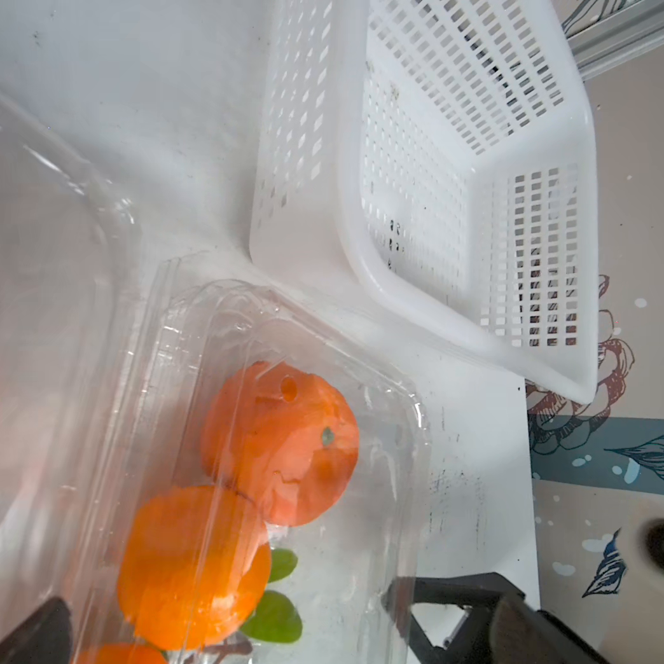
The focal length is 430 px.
The side-to-side move that centers the gripper on the white perforated basket at (424, 192) is 5 inches to the right.
The along-axis distance from the fingertips to the white perforated basket at (424, 192) works out to 14 inches.
According to the wrist camera, the white perforated basket at (424, 192) sits relative to the claw's center line at 2 inches up.
From the fingertips, the distance to the large orange at (280, 433) comes to 4 inches.
